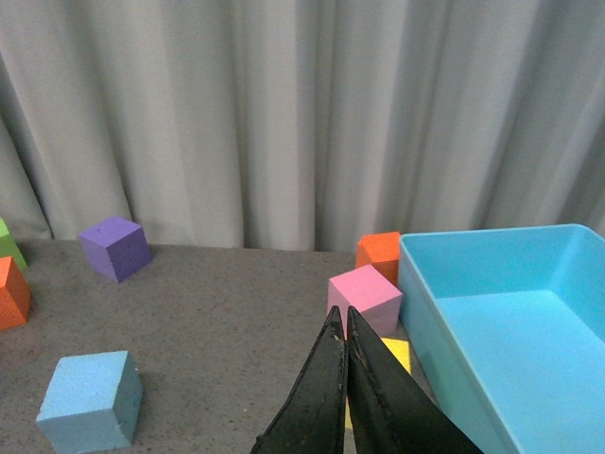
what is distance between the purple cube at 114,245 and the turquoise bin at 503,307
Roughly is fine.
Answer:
505 mm
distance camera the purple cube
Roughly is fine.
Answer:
489 mm
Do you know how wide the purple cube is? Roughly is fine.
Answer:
84 mm
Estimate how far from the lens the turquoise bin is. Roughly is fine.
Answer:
473 mm
